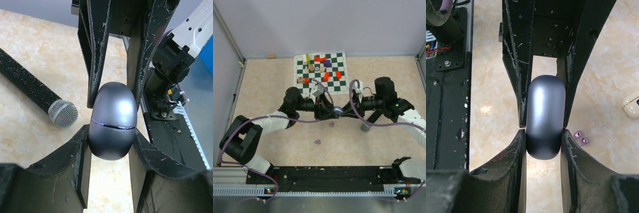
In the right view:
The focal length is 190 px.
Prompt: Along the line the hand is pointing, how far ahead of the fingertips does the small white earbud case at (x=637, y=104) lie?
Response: 15cm.

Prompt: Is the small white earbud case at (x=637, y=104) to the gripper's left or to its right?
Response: Right.

